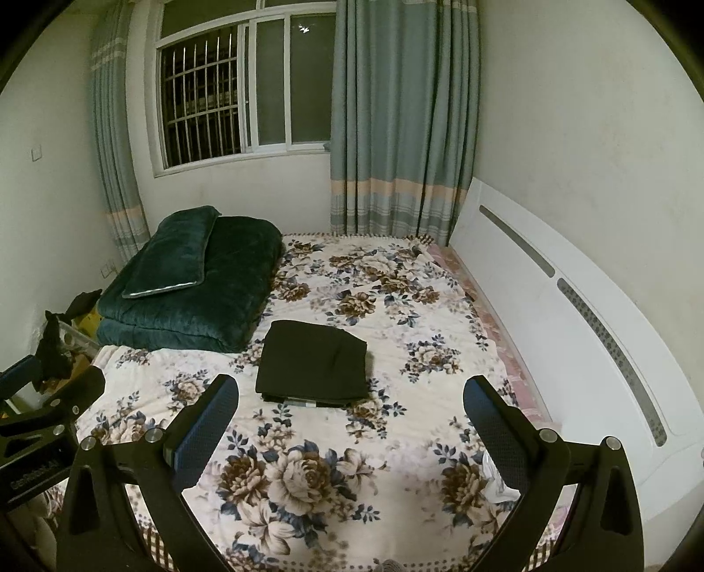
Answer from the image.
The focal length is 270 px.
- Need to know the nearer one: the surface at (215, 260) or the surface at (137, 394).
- The surface at (137, 394) sits closer.
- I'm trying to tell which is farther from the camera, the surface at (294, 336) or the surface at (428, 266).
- The surface at (428, 266) is farther.
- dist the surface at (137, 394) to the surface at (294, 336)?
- Around 646mm.
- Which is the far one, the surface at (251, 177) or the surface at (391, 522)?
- The surface at (251, 177) is further away.
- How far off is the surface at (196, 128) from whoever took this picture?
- Roughly 1439mm from the viewpoint.
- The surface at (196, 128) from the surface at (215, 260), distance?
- 1291mm or so.
